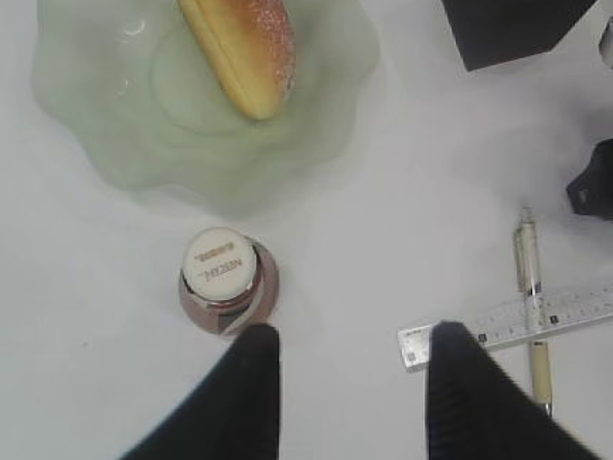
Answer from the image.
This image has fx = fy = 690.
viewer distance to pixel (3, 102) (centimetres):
49.1
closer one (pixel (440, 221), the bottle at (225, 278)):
bottle at (225, 278)
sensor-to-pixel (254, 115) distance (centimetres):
46.5
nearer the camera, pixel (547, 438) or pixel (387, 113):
pixel (547, 438)
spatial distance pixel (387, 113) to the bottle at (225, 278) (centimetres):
23.9
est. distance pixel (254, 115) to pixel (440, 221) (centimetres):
15.1
